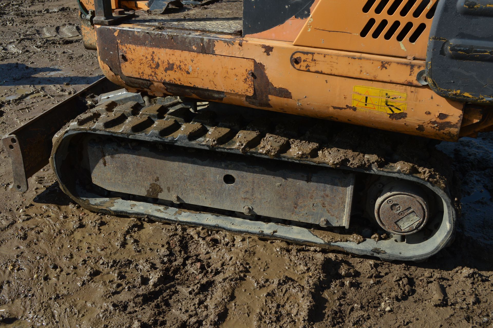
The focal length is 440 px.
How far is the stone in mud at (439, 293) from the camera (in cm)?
292.8
